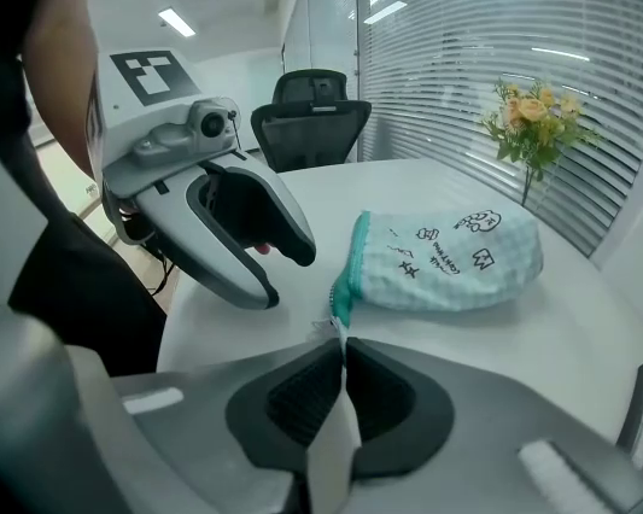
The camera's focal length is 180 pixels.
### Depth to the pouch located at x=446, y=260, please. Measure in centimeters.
Around 14.5 cm.

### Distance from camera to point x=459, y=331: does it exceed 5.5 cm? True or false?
True

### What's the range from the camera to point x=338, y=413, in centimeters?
Close to 10.8 cm.

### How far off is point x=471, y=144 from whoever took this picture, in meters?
I'd estimate 0.351 m.

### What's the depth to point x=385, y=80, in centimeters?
The depth is 56.4 cm.

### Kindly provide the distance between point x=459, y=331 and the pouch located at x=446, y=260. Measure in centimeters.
I'd say 6.6 cm.

